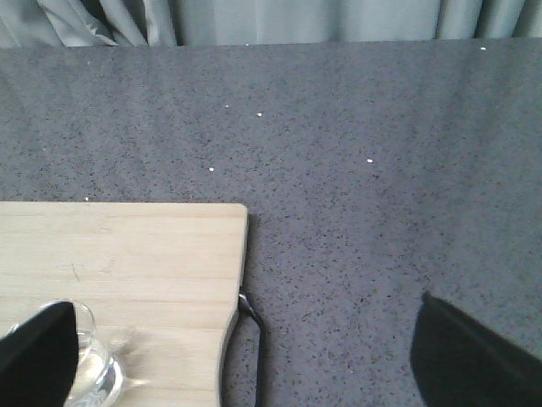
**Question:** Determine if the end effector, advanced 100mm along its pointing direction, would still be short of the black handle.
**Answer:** Yes.

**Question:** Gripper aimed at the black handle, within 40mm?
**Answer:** No.

